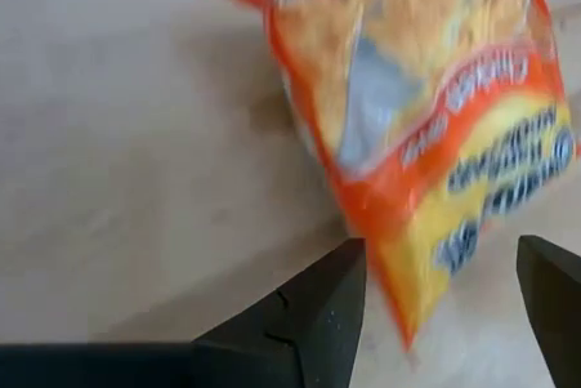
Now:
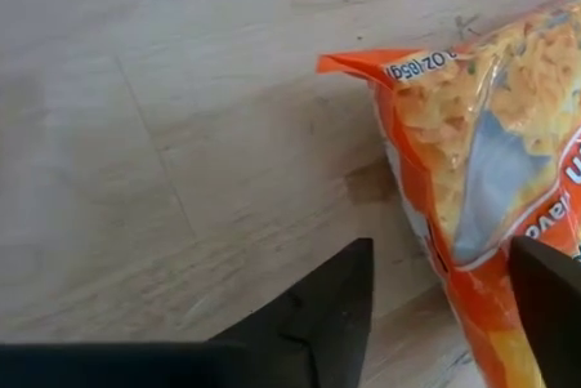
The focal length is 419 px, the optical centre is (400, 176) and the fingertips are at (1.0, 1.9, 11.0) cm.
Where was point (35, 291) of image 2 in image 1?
out of view
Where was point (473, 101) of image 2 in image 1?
[348, 24]
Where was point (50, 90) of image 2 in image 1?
out of view
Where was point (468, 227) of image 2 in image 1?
[350, 140]
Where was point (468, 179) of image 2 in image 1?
[349, 97]
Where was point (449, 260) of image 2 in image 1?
[334, 169]
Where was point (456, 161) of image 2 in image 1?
[335, 77]
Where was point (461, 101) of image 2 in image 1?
[336, 22]
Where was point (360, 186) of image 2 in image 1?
[263, 118]
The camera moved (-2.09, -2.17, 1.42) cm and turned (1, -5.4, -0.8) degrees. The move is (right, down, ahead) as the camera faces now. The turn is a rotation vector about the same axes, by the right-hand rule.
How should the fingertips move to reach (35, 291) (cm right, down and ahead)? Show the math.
Match in image 1: out of view, so can't triangulate
Depth ≈ 9.4 cm
Right of the camera = (x − centre x) × depth ÷ focal length = (35 − 400) × 9.4 ÷ 419 = -8.2 cm
Down from the camera = (y − centre y) × depth ÷ focal length = (291 − 176) × 9.4 ÷ 419 = 2.6 cm
Offset = (right, down, depth) − fingertips = (-8.2, 2.6, 9.4) − (1.0, 1.9, 11.0) = (-9.2, 0.7, -1.6) cm
Between the fingers? no
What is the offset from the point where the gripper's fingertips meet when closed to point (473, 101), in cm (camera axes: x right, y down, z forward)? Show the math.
Match in image 1: (348, 24)
Lens distortion: small
Corrected for the turn = (348, 24) rotated by (-1, 5.4, 0.8) degrees = (390, 33)
Shift in x = 390 − 473 = -83 px
Pixels from centre = 390 − 400 = -10 px
Depth = (focal length × move right − pixels from centre × move ahead) ÷ shift = (419 × (-2.09) − (-10) × 1.42) ÷ (-83) = (-875.71 − (-14.2)) ÷ (-83) = -861.51 ÷ (-83) = 10.4 cm
Right of the camera = (x − centre x) × depth ÷ focal length = (473 − 400) × 10.4 ÷ 419 = 1.8 cm
Down from the camera = (y − centre y) × depth ÷ focal length = (101 − 176) × 10.4 ÷ 419 = -1.9 cm
Offset = (right, down, depth) − fingertips = (1.8, -1.9, 10.4) − (1.0, 1.9, 11.0) = (0.8, -3.8, -0.6) cm
Between the fingers? no
